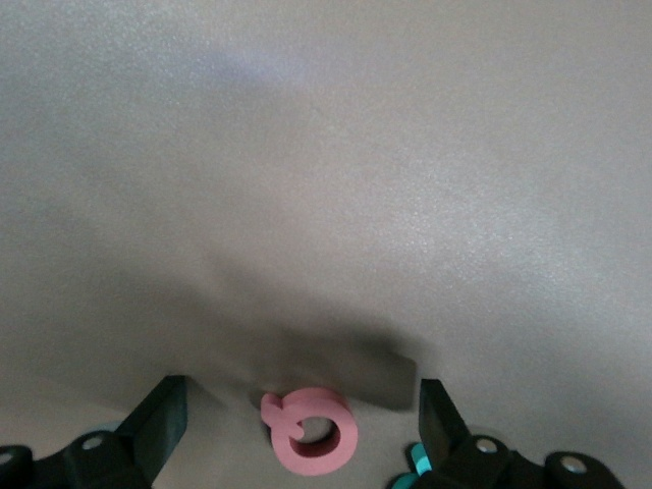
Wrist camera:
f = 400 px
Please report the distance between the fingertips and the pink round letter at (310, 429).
1.5 centimeters
